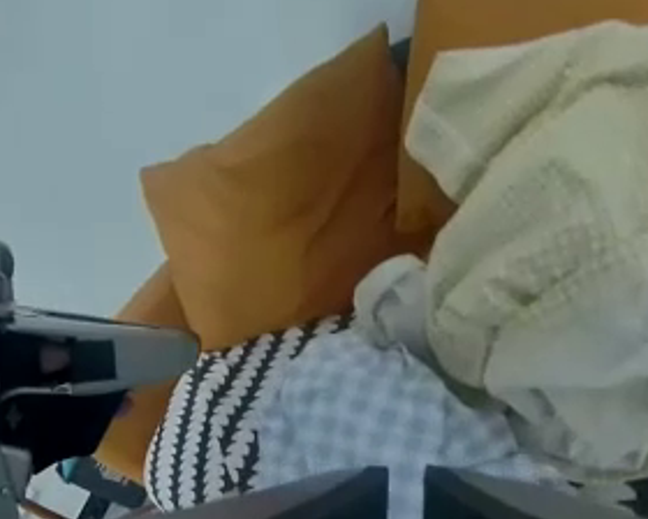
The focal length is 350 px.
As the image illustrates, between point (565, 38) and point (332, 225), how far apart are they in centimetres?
35.2

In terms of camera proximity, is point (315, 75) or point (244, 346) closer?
point (315, 75)

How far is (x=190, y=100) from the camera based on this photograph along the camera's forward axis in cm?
82.4

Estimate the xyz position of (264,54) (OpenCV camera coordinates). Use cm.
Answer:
(-12.7, -40.3, 66.1)

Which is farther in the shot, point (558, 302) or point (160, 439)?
point (160, 439)

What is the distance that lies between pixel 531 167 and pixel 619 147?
4.6 centimetres

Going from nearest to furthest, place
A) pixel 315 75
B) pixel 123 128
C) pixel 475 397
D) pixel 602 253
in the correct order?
pixel 602 253, pixel 475 397, pixel 315 75, pixel 123 128

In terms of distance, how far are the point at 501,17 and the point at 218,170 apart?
0.43m

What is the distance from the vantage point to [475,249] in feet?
0.64

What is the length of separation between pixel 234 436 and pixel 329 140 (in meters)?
0.40

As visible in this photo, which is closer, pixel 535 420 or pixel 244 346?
pixel 535 420

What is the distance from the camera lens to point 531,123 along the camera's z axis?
7.68 inches

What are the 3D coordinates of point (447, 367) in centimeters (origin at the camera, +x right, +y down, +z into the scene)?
(8.9, 7.9, 23.6)

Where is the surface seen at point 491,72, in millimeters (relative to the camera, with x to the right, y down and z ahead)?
(106, -128, 204)

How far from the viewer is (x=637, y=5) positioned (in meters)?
0.18

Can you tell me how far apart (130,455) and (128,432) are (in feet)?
0.14

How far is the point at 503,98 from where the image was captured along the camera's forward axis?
0.672 feet

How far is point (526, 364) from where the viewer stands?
143 mm

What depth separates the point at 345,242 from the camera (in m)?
0.48

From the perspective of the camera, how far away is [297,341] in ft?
1.66

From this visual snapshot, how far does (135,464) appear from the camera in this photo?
56.6cm

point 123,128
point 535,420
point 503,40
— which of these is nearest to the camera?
point 535,420

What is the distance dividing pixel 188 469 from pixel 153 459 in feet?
0.41
